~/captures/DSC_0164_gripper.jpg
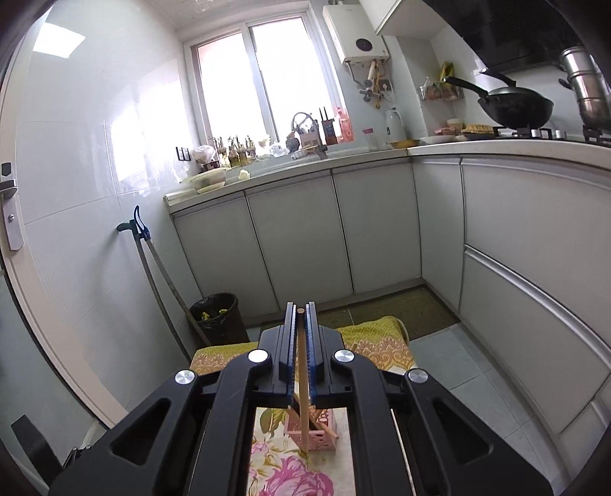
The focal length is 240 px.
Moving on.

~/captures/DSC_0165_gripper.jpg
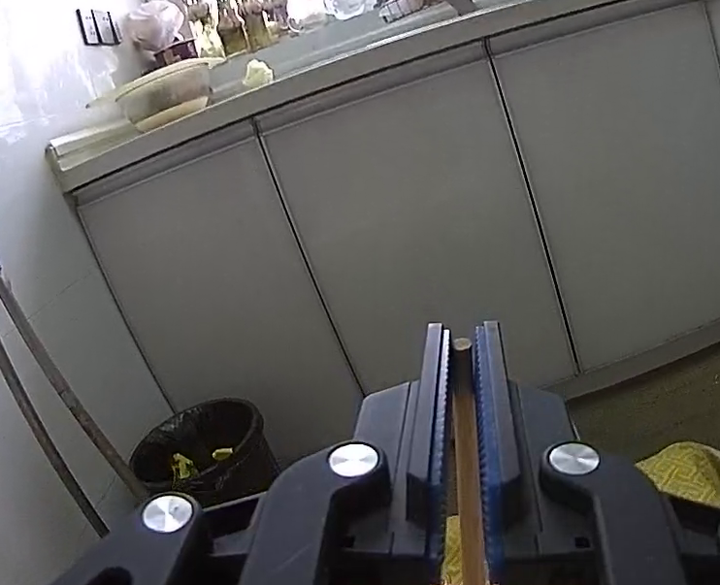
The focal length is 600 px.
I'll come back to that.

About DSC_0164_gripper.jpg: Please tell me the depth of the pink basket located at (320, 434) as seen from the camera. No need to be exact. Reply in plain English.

From the lens, the pink basket located at (320, 434) is about 29 cm away.

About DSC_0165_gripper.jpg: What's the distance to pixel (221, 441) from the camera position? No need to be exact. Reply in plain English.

The depth at pixel (221, 441) is 109 cm.

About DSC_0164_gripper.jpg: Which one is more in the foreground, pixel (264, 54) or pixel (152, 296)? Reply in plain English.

Between pixel (264, 54) and pixel (152, 296), the lens is nearest to pixel (152, 296).

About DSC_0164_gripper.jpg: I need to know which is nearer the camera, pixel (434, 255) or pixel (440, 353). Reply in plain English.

Comparing pixel (434, 255) with pixel (440, 353), the nearer to the camera is pixel (440, 353).

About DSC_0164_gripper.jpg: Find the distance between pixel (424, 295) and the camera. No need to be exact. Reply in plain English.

The camera sees pixel (424, 295) at a depth of 116 cm.

